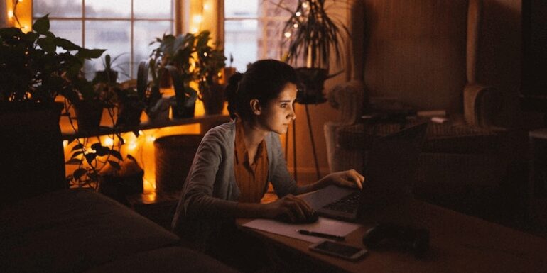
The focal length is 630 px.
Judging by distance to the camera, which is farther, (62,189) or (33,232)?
(62,189)

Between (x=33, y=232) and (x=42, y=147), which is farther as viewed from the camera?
(x=42, y=147)

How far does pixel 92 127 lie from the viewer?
331cm

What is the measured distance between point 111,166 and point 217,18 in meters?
1.34

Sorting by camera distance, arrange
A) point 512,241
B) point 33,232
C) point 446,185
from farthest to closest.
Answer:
1. point 446,185
2. point 33,232
3. point 512,241

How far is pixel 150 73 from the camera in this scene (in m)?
3.72

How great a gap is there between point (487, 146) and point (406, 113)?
0.56 meters

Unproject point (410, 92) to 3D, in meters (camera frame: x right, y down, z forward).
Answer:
(0.93, -0.30, 4.27)

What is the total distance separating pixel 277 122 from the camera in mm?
1969

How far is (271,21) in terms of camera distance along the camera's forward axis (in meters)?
4.42

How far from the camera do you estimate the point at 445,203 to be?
12.5 feet

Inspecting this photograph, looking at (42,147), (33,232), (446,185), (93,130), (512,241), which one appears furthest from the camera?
(446,185)

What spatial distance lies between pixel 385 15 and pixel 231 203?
2.86 m

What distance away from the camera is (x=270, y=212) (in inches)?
63.8

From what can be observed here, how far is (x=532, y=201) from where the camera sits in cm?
348

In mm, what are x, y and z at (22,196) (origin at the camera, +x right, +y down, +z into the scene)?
(-890, 211, 2238)

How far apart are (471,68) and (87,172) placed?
8.21 feet

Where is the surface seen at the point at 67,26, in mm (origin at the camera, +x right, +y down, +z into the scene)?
(-1250, -667, 3824)

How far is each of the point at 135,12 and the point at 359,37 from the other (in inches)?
58.4

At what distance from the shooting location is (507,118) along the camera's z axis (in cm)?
454

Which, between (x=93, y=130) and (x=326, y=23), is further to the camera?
(x=326, y=23)

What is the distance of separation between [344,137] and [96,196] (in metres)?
1.86

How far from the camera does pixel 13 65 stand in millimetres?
2648
